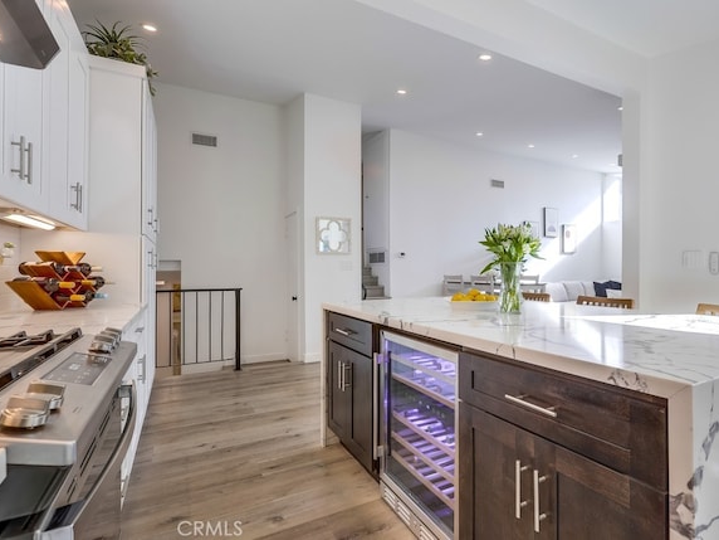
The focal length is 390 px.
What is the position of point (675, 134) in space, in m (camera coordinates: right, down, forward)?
(2.65, -1.14, 3.19)

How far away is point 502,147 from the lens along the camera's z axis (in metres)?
7.09

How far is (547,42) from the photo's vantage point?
2812 millimetres

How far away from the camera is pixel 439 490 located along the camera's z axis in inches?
60.9

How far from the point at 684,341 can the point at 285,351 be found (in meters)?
4.56

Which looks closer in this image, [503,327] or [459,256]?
[503,327]

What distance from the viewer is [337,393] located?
2.34 meters

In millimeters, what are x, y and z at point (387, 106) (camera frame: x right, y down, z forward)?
(389, -2209, 5291)

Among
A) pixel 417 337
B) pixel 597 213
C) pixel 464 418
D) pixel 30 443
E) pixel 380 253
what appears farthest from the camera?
pixel 597 213

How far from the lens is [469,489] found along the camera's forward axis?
1.28 m

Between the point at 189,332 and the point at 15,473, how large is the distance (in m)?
4.53

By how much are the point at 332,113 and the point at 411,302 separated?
11.2ft

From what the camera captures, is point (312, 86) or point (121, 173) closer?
point (121, 173)

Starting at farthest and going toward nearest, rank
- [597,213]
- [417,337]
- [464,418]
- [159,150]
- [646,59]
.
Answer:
[597,213] > [159,150] > [646,59] > [417,337] > [464,418]

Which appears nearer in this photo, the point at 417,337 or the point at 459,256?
the point at 417,337

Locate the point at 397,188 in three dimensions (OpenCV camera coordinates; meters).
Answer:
(0.63, -1.33, 6.39)

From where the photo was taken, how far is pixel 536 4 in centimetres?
272

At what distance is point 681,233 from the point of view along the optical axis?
3179mm

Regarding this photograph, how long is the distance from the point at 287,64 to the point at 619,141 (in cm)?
576

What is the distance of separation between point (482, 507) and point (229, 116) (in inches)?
198

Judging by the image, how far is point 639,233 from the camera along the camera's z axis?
10.9 feet

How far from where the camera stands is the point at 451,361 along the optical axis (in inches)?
54.4

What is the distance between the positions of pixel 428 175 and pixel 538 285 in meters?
2.60
